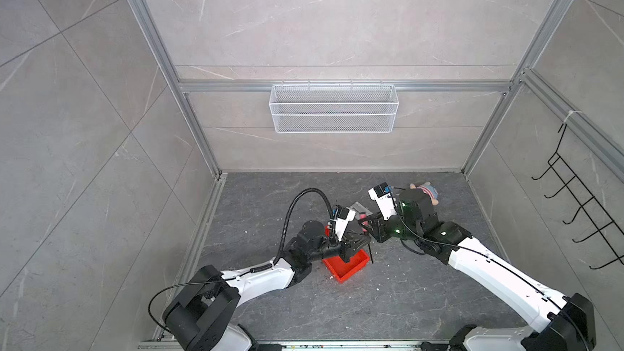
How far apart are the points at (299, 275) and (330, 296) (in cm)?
27.9
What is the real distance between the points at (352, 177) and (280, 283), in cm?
71.2
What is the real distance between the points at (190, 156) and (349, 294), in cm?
81.4
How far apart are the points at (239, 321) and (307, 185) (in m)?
0.595
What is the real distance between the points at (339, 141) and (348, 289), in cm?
61.5
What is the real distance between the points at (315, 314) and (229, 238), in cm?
44.1
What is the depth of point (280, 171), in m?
1.240
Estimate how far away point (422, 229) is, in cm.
58.3
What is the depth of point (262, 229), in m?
1.039
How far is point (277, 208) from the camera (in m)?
1.097
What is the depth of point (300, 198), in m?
0.633
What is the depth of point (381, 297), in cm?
86.7
